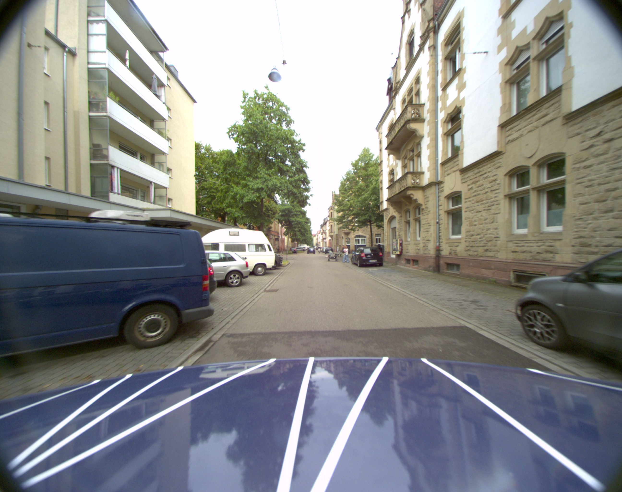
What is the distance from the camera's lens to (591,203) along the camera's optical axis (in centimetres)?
497

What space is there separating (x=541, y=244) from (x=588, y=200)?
57.0 inches

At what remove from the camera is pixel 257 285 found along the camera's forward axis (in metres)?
9.83

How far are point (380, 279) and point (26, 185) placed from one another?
45.1 feet

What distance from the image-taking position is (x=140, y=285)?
324 centimetres

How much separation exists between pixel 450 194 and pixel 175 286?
11.2m

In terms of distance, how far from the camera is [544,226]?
20.4 feet

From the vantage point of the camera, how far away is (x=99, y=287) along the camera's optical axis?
117 inches

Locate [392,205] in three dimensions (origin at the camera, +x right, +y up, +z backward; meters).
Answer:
(5.41, 2.89, -14.79)

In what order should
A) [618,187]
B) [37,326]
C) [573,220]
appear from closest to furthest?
[37,326] → [618,187] → [573,220]

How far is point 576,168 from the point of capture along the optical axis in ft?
17.2

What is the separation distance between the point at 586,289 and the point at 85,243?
21.0ft

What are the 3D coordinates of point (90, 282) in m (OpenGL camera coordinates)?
(-2.97, -0.45, -2.93)

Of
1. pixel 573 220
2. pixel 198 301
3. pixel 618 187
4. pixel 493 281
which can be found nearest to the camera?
pixel 198 301

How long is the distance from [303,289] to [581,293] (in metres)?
7.22

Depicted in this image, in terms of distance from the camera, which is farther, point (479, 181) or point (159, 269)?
point (479, 181)

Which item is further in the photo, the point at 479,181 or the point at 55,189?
the point at 55,189

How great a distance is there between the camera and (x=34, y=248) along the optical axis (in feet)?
8.83

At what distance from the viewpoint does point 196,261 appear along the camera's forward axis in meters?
3.76

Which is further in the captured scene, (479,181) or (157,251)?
(479,181)

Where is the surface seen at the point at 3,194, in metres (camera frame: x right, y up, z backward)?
(-8.40, 1.46, -5.95)

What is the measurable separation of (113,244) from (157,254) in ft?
1.77

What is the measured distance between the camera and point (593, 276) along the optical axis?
256cm
